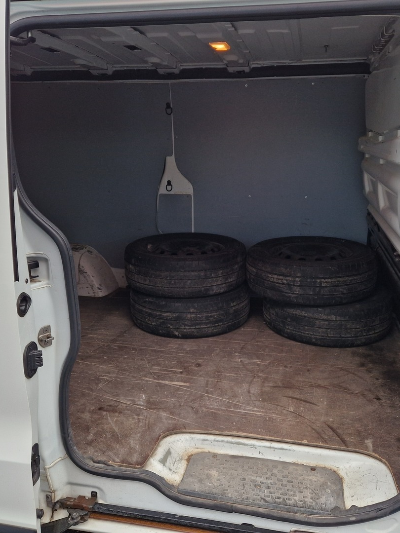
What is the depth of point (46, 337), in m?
1.258
